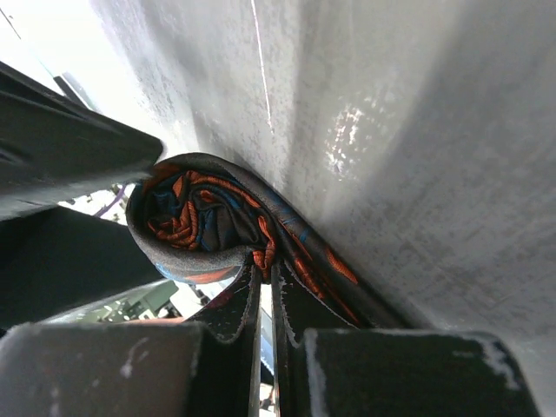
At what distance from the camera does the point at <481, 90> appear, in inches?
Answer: Approximately 1.7 inches.
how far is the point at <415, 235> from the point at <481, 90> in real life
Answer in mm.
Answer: That's roughly 36 millimetres.
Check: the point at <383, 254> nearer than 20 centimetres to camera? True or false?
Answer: true
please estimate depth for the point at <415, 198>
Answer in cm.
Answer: Roughly 6.6 centimetres.
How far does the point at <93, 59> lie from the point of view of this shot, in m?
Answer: It's 0.224 metres away.
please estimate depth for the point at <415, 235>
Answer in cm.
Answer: Looks like 7.3 centimetres.
